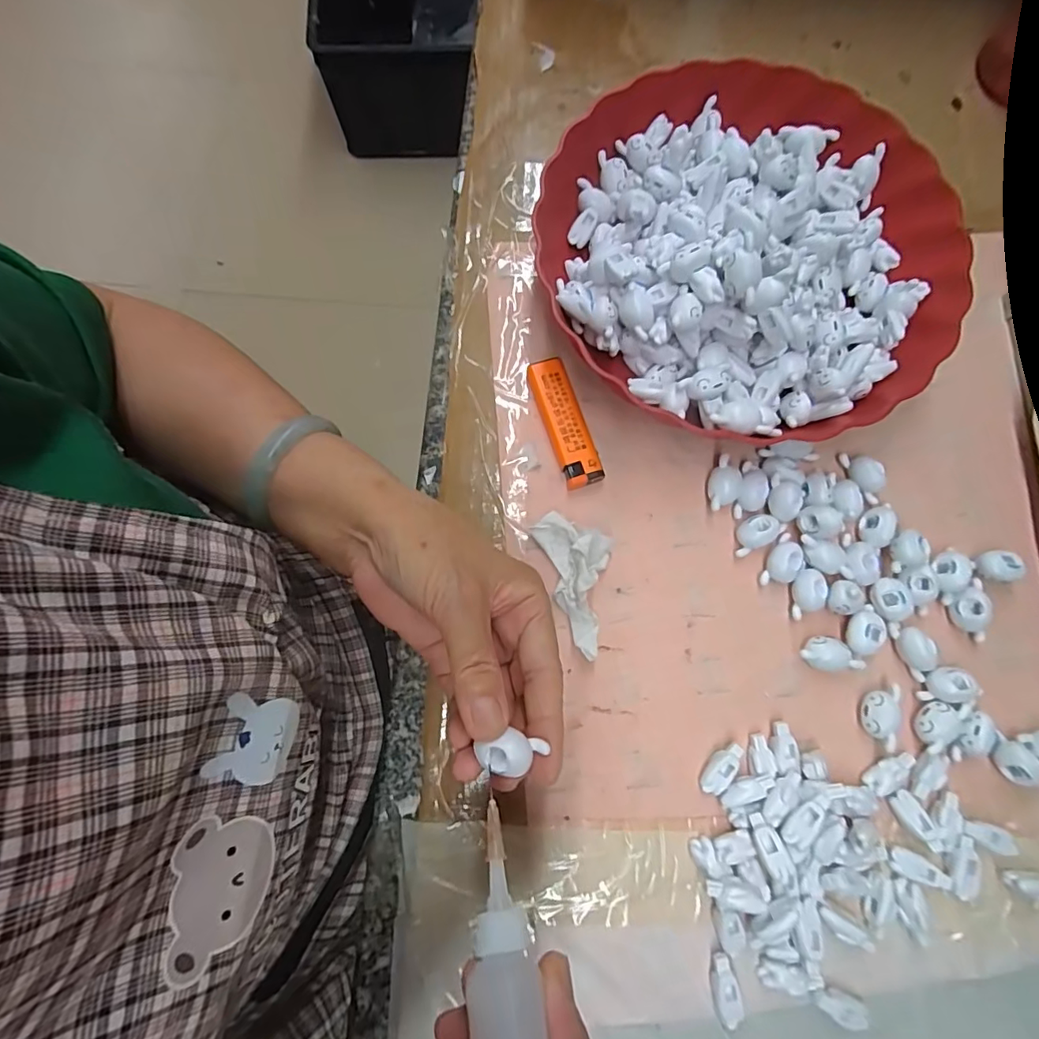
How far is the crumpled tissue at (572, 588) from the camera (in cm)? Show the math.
Edges: (542, 517), (596, 658)
Actual span: about 8.4 cm
Span in the image = sqrt((596 - 542)^2 + (658 - 517)^2) = 151 px
Focal length: about 510 px
Depth = focal length * actual span / span in the image = 510 * 8.4 / 151 = 28.4 cm
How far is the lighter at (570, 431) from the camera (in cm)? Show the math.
Edges: (540, 361), (588, 484)
Actual span: about 8.0 cm
Span in the image = sqrt((588 - 540)^2 + (484 - 361)^2) = 132 px
Depth = focal length * actual span / span in the image = 510 * 8.0 / 132 = 30.9 cm
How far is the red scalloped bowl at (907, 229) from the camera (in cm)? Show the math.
Edges: (535, 250), (974, 253)
Actual span: about 26.5 cm
Span in the image = sqrt((974 - 535)^2 + (253 - 250)^2) = 439 px
Depth = focal length * actual span / span in the image = 510 * 26.5 / 439 = 30.8 cm
